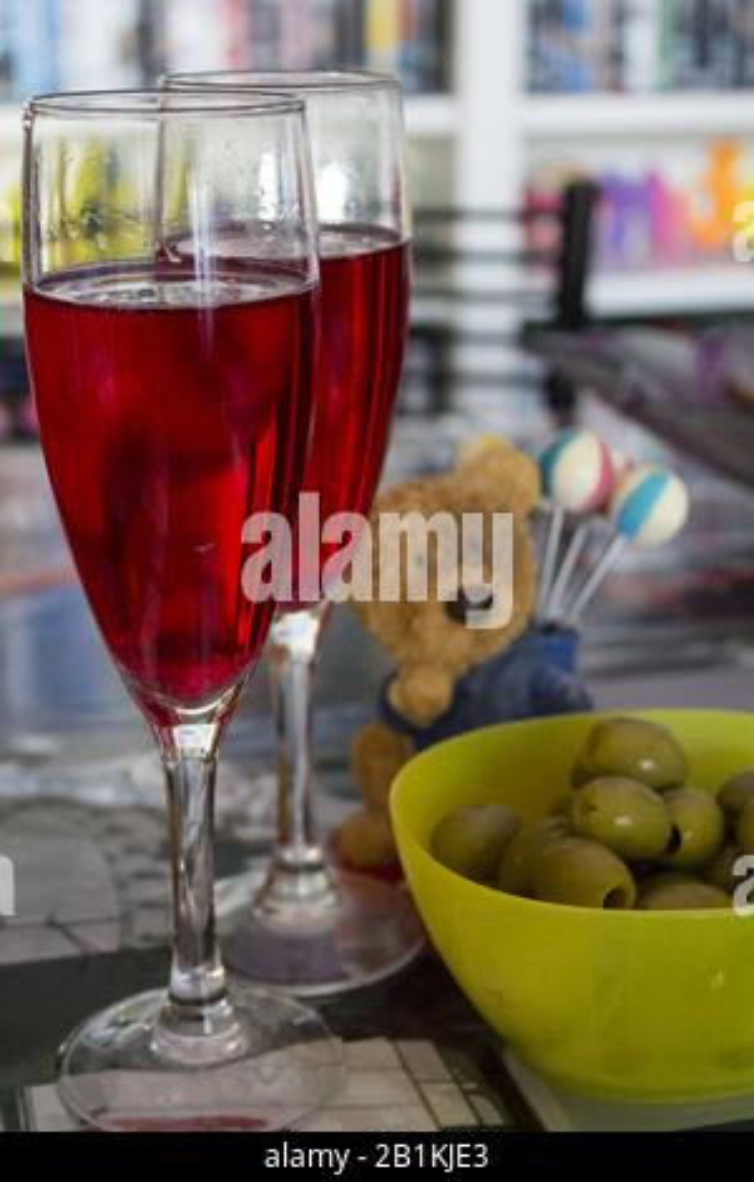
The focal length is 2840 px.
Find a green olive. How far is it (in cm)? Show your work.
Pixel: (632, 755)
Endpoints: (581, 750), (687, 763)
Size in pixels = sqrt((687 - 581)^2 + (763 - 750)^2) = 107 px
Actual size ≈ 2.2 cm
Depth = focal length * actual size / size in pixels = 2840 * 2.2 / 107 = 58.4 cm
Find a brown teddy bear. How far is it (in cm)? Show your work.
Pixel: (438, 635)
Endpoints: (363, 866), (508, 443)
Size in pixels = sqrt((508 - 363)^2 + (866 - 443)^2) = 447 px
Actual size ≈ 10.6 cm
Depth = focal length * actual size / size in pixels = 2840 * 10.6 / 447 = 67.3 cm
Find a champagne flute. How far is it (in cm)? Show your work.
Pixel: (174, 521)
Endpoints: (159, 91), (197, 1125)
Size in pixels = sqrt((197 - 159)^2 + (1125 - 91)^2) = 1035 px
Actual size ≈ 19.8 cm
Depth = focal length * actual size / size in pixels = 2840 * 19.8 / 1035 = 54.3 cm
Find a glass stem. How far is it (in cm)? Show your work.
Pixel: (194, 904)
Endpoints: (189, 723), (199, 1062)
Size in pixels = sqrt((199 - 189)^2 + (1062 - 723)^2) = 339 px
Actual size ≈ 6.9 cm
Depth = focal length * actual size / size in pixels = 2840 * 6.9 / 339 = 57.8 cm
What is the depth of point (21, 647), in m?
0.82
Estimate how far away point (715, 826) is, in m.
0.57
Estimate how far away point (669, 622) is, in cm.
82.7
